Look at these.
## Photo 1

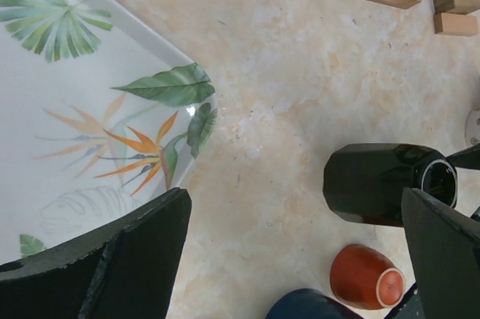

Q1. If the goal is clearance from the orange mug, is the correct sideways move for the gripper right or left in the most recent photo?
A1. left

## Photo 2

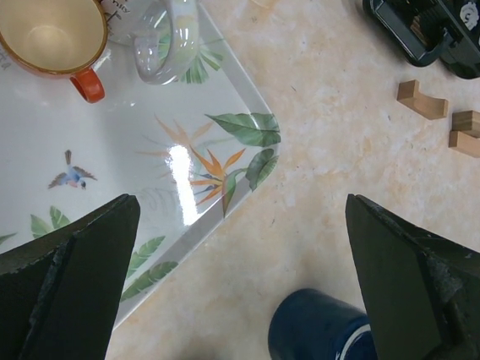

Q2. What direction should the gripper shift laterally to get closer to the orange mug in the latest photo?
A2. left

